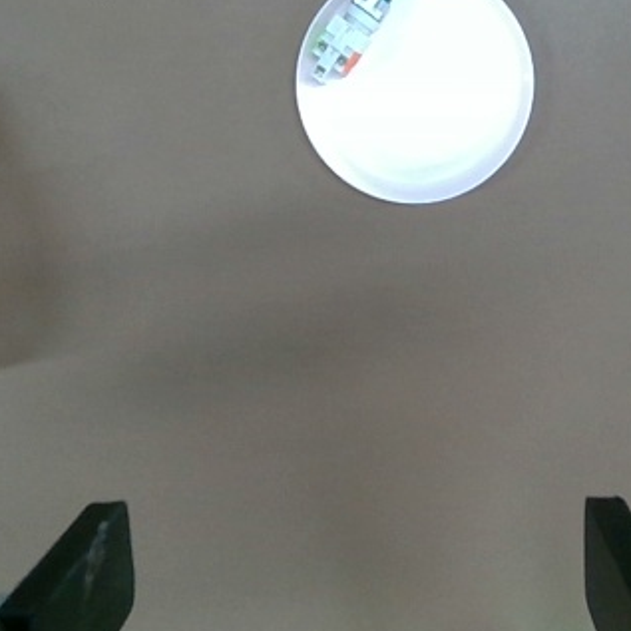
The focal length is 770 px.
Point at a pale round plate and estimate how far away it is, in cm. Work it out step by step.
Position in the image: (428, 116)
Opposite edges: (297, 82), (532, 82)
Size in pixels = 532 - 297 = 235 px
Physical size ≈ 18.2 cm
Depth = focal length · physical size / size in pixels = 770 · 18.2 / 235 = 59.6 cm
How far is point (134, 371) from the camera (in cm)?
67.1
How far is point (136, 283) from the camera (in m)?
0.655
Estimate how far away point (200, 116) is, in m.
0.625
